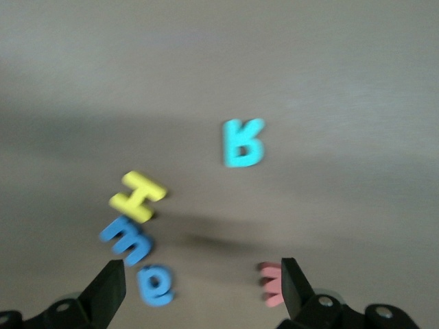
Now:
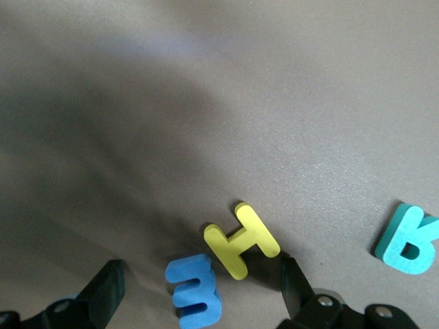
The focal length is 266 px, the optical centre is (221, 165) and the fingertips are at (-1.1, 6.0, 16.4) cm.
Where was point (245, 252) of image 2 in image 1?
[143, 201]
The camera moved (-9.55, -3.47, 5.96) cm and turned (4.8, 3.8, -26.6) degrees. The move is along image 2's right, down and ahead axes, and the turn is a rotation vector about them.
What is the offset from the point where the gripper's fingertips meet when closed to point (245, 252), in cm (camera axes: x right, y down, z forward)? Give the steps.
Same point in image 1: (143, 201)
Lens distortion: small
Without the rotation = (143, 201) rotated by (-4.8, -3.8, 26.6) degrees = (110, 180)
Disparity in x = 110 - 245 = -135 px
Pixels from centre = 110 - 221 = -111 px
Depth = (focal length * move right - pixels from centre * move ahead) / disparity = (266 * (-9.55) - (-111) * 5.96) / (-135) = (-2540.3 - (-661.56)) / (-135) = -1878.74 / (-135) = 13.9 cm
Right of the camera = (x - centre x) * depth / focal length = (245 - 221) * 13.9 / 266 = 1.3 cm
Down from the camera = (y - centre y) * depth / focal length = (252 - 165) * 13.9 / 266 = 4.5 cm
Offset = (right, down, depth) - fingertips = (1.3, 4.5, 13.9) - (-1.1, 6.0, 16.4) = (2.4, -1.5, -2.5) cm
Between the fingers? maybe
